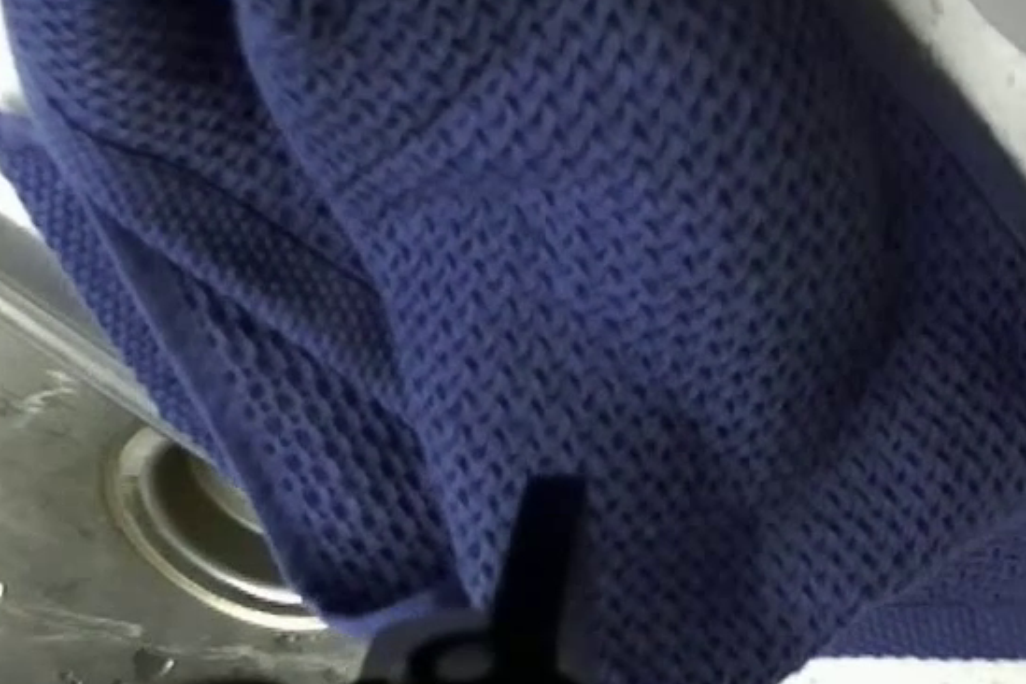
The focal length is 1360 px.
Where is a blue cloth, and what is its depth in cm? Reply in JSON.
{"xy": [518, 193], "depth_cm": 21.5}
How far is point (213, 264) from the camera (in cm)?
24.6
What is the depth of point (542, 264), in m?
0.222
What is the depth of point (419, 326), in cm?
23.5
